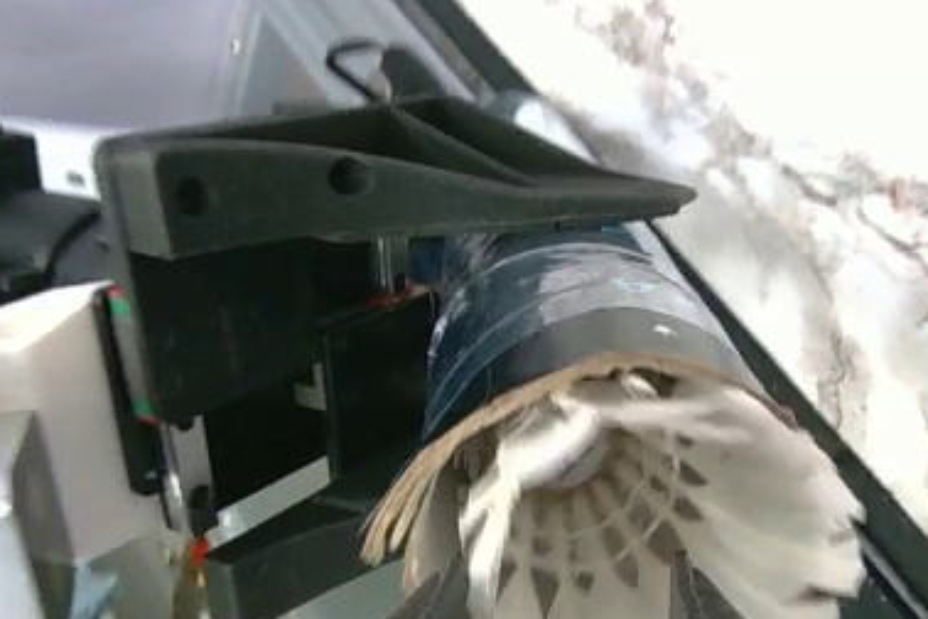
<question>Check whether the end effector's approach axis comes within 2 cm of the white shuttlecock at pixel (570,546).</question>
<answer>yes</answer>
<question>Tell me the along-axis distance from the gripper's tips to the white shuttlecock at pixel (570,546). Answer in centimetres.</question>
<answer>about 1.1 cm</answer>
